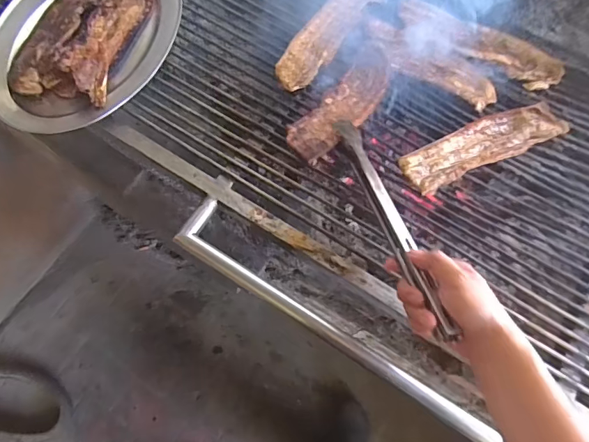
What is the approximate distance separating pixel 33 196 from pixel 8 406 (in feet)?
2.055

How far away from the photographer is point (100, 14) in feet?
2.168

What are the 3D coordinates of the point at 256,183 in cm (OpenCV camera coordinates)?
(-5.8, -5.4, 64.3)

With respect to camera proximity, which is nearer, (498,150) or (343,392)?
(498,150)

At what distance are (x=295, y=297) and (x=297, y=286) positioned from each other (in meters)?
0.025

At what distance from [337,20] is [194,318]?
1.018m

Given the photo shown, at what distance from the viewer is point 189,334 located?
4.663ft

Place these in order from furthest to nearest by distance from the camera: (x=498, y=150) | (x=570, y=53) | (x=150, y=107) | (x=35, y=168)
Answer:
1. (x=35, y=168)
2. (x=570, y=53)
3. (x=498, y=150)
4. (x=150, y=107)

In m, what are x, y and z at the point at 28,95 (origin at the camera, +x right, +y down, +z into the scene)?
(-0.394, -0.186, 0.609)

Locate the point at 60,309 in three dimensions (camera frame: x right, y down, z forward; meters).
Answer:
(-0.785, 0.299, 1.383)

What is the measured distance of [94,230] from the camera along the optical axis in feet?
4.821

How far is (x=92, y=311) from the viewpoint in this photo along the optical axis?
4.615ft

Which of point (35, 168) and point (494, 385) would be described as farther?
point (35, 168)

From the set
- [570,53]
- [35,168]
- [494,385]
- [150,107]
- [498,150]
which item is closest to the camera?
[494,385]

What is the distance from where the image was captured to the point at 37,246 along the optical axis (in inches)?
52.09

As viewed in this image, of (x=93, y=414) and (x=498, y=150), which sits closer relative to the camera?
(x=498, y=150)

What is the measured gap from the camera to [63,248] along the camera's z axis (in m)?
1.423

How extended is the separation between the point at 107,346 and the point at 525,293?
121.8cm

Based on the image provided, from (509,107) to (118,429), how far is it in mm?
1287

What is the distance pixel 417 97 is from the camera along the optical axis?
2.404 ft

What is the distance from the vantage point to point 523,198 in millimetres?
711

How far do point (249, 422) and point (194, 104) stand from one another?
104.1 centimetres

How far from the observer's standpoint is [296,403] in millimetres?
1381
